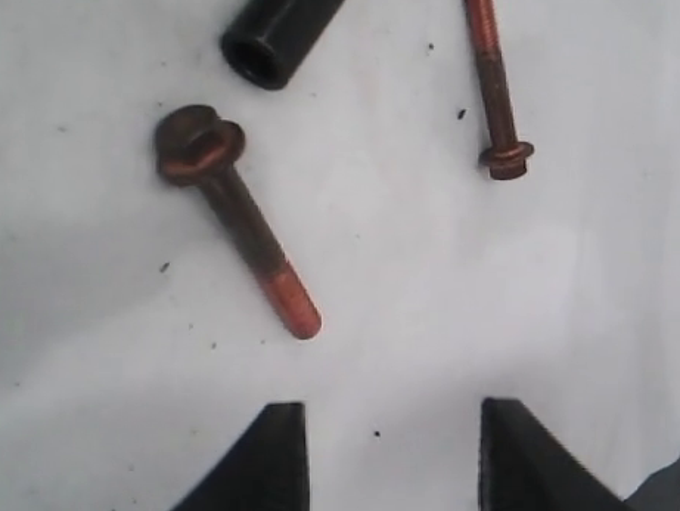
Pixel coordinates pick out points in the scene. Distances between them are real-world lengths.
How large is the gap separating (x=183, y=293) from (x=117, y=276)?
0.018 m

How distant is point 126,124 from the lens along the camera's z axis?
0.157 meters

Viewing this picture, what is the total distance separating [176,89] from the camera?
0.542 ft

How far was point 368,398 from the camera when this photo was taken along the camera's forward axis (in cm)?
23.9

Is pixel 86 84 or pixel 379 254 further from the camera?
pixel 379 254

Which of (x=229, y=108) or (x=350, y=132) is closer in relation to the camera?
(x=229, y=108)

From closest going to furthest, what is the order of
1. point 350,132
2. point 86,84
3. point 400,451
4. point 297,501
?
point 297,501 → point 86,84 → point 350,132 → point 400,451

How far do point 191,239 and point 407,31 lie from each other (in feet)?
0.329

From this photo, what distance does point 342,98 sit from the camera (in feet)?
0.682

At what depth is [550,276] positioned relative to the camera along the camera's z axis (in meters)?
0.335

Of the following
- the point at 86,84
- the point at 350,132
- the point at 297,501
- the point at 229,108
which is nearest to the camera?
the point at 297,501

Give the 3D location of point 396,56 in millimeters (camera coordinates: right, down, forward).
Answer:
(17, -61, 223)

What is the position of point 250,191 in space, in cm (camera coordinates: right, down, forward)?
(-2.3, -1.6, 18.6)

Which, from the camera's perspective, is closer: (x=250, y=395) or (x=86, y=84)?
(x=86, y=84)

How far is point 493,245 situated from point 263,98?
136 millimetres

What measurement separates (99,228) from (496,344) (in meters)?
0.191

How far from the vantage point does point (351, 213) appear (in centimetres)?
21.8

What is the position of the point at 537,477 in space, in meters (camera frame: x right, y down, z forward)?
(0.024, 0.027, 0.088)

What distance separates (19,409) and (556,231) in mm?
249

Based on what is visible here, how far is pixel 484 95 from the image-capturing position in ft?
0.851

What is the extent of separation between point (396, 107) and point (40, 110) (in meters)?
0.113

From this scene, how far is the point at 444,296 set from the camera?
26.6 centimetres

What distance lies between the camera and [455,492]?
0.296 m
